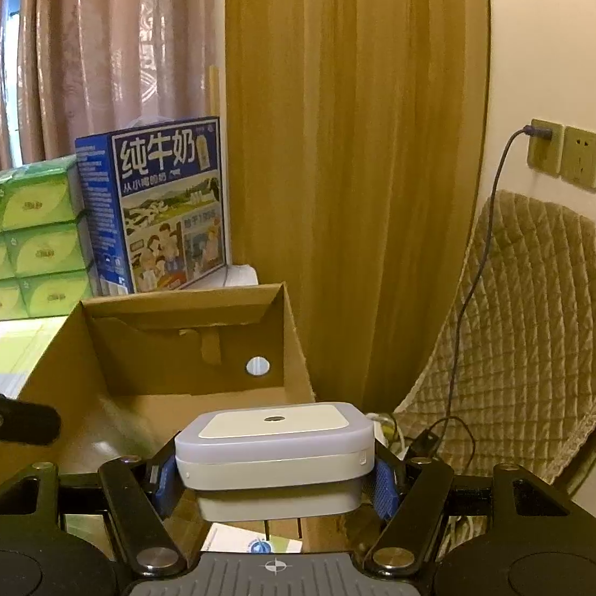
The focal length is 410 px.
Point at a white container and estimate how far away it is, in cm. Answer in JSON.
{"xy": [286, 462], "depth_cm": 10.2}
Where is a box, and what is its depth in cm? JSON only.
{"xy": [151, 183], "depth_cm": 52.5}
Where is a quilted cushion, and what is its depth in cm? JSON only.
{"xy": [561, 316], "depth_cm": 46.2}
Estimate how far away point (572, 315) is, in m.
0.439
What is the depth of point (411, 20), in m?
0.505
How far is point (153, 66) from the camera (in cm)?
109.3
